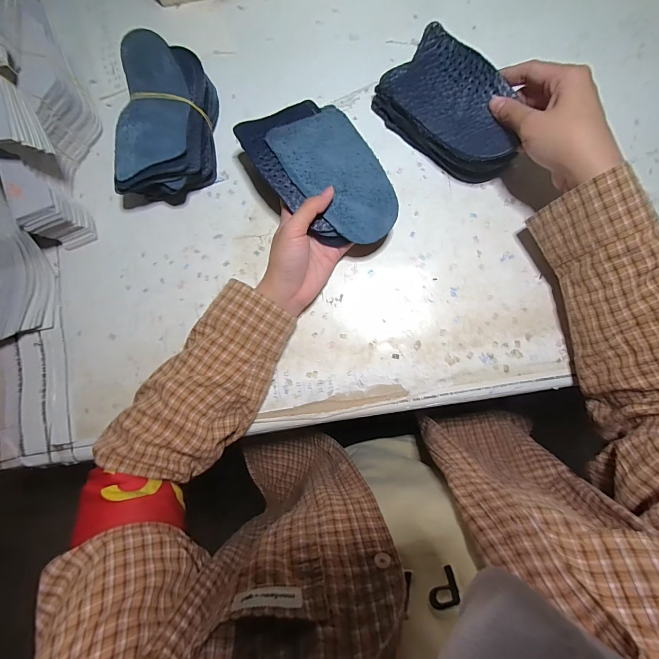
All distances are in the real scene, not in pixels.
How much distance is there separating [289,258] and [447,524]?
240 mm

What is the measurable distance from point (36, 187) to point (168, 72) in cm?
17.2

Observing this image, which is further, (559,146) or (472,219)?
(472,219)

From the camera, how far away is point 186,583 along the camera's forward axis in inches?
9.17

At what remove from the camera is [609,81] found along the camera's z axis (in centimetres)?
34.4

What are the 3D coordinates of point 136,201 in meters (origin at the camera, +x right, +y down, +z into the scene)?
(-0.222, -0.148, 0.376)

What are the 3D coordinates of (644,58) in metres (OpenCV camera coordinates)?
(0.330, -0.284, 0.341)

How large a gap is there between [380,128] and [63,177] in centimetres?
36.6

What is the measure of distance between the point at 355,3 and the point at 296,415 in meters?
0.47

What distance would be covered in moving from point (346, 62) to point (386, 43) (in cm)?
4.9

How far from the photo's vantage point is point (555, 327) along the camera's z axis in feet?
1.04

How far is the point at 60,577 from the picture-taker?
225 millimetres

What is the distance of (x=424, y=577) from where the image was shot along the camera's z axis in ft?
0.67

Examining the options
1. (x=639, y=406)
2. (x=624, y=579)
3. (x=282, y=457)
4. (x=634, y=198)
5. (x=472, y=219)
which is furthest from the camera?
(x=282, y=457)

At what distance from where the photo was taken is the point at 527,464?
0.36 m

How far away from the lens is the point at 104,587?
205 millimetres

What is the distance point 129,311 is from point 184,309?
0.212 ft

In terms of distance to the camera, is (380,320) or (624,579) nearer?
(624,579)

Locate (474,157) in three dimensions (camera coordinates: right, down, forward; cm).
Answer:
(13.4, -15.9, 30.1)

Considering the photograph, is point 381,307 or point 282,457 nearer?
point 381,307

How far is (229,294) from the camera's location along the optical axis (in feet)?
1.01

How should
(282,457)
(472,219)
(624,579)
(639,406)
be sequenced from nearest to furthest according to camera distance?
(624,579) < (639,406) < (472,219) < (282,457)

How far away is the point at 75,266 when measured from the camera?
14.94 inches
